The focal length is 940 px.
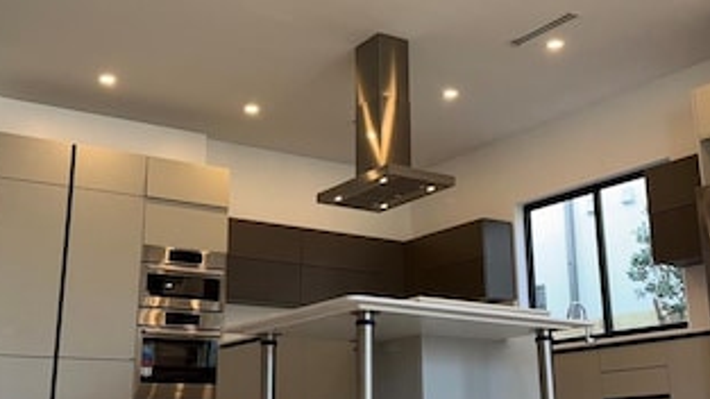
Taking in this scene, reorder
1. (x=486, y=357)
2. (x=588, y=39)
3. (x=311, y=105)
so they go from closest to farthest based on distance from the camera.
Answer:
(x=486, y=357) → (x=588, y=39) → (x=311, y=105)

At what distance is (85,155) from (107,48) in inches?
34.5

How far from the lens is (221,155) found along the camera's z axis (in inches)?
303

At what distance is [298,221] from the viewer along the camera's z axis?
26.0 feet

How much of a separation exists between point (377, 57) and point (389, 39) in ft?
0.46

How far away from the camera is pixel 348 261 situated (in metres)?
7.66

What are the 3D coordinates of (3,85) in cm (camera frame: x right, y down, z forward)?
(-243, -79, 647)

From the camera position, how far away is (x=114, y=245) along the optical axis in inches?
250

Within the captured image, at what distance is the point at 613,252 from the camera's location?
673 cm

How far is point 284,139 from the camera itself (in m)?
7.63

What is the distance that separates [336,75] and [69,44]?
5.69 feet

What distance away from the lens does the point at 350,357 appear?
6100mm

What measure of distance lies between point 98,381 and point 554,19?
11.9ft

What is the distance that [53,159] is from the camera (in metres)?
6.24

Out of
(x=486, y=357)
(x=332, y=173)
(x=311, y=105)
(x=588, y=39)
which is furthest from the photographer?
(x=332, y=173)

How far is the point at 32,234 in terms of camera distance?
239 inches

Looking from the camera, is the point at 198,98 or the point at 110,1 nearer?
the point at 110,1

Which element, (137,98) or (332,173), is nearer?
(137,98)

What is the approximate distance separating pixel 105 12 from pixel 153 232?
1.74 metres

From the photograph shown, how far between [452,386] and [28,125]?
377cm

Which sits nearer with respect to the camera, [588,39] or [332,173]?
[588,39]

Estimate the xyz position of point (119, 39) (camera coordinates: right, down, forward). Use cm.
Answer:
(-145, -98, 574)

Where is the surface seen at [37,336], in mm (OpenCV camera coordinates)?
(-1985, 854, 5938)
